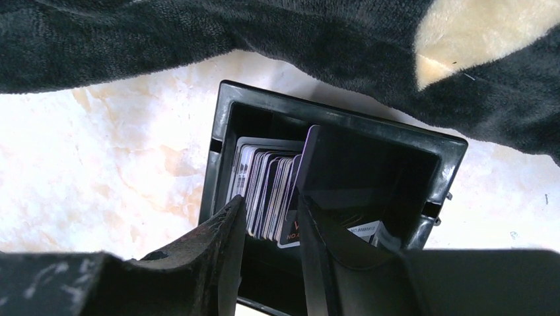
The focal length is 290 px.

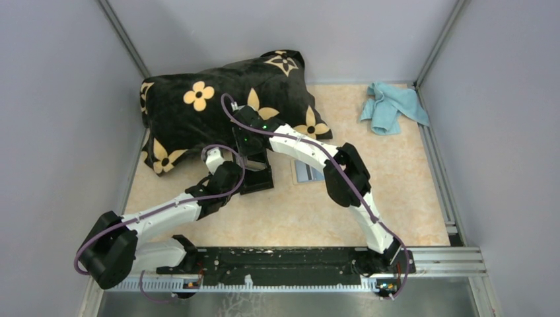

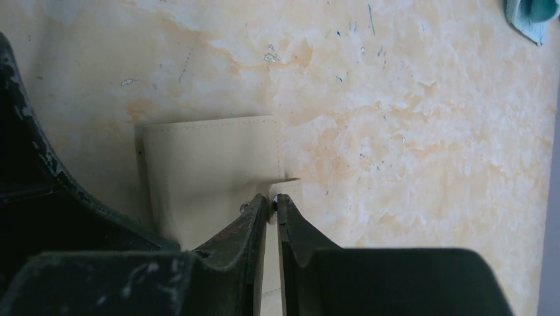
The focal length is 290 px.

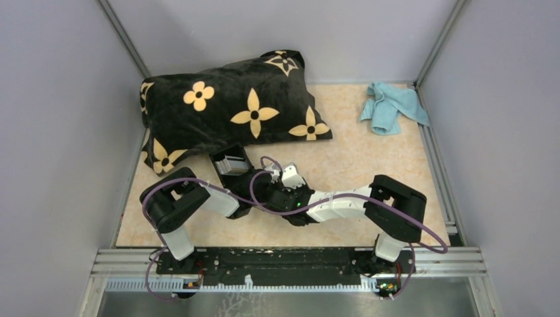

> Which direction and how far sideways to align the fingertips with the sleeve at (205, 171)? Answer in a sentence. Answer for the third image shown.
The off-center distance of the sleeve at (205, 171) from the gripper centerline is 3.4 centimetres left.
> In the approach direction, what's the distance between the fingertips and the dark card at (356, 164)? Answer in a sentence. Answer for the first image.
The remaining forward travel before the fingers are even with the dark card at (356, 164) is 2.2 centimetres.
